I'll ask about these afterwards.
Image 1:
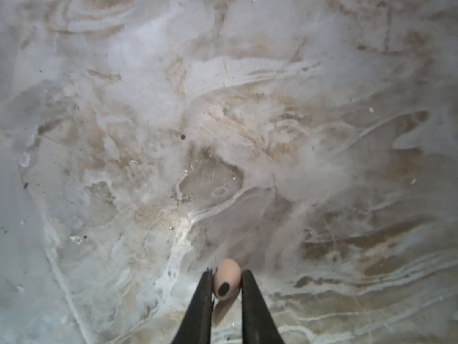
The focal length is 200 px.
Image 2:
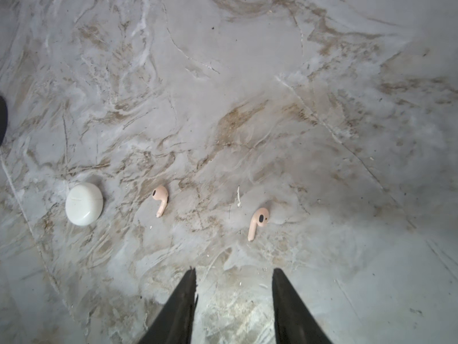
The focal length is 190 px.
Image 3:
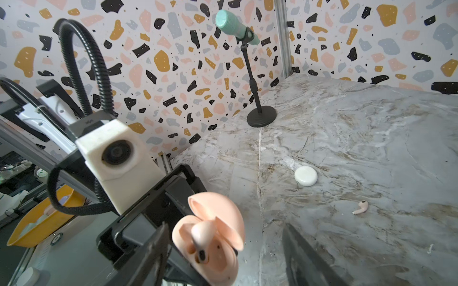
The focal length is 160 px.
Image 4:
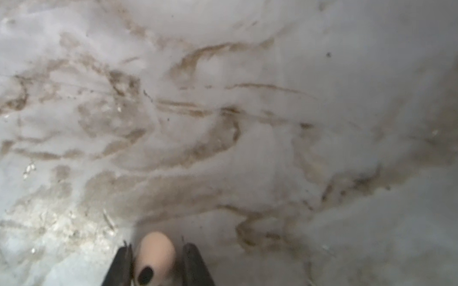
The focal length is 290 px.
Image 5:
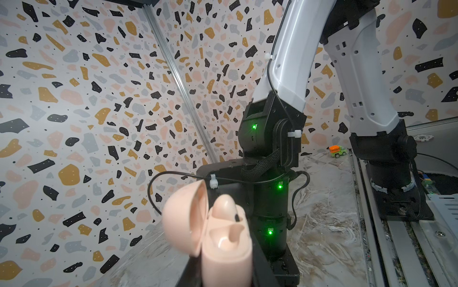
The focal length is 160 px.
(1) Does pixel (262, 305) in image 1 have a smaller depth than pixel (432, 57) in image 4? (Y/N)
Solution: Y
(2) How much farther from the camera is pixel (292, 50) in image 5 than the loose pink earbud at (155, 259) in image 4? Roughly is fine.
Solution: 11 cm
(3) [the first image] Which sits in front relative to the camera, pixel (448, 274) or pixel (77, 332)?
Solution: pixel (448, 274)
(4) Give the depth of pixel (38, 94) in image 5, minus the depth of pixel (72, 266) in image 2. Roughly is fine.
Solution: 25 cm
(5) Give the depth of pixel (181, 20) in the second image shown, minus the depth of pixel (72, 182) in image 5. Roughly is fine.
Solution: -31 cm
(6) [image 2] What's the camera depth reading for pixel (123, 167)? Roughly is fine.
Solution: 25 cm
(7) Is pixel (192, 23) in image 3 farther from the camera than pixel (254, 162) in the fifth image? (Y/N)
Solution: Y
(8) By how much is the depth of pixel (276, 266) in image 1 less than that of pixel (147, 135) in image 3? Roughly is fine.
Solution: 54 cm
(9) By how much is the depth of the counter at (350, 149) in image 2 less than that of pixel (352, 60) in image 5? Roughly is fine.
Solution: 11 cm
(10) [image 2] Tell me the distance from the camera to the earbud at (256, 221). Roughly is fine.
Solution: 18 cm
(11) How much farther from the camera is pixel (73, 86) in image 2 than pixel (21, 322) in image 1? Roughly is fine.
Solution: 16 cm
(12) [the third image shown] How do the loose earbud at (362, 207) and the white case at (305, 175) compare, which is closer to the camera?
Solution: the loose earbud
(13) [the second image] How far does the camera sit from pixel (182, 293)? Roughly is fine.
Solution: 8 cm
